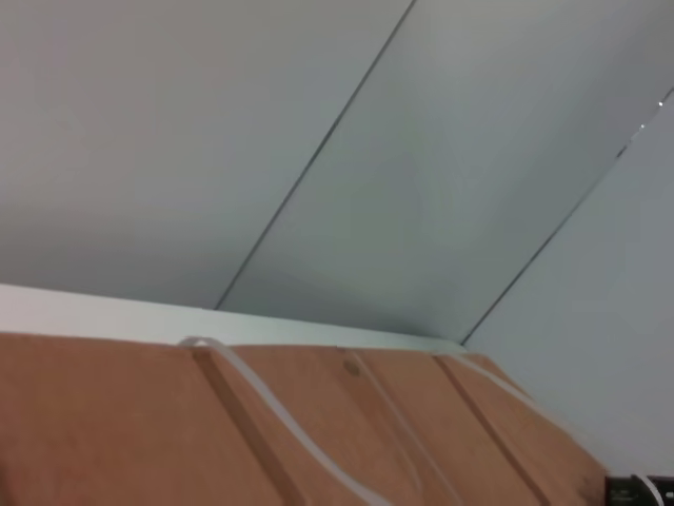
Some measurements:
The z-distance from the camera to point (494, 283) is 92 cm.
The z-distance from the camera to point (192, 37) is 55 cm.
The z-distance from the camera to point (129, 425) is 22 cm.
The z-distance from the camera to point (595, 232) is 85 cm.
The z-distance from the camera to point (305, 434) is 28 cm.
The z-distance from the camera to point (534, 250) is 90 cm.
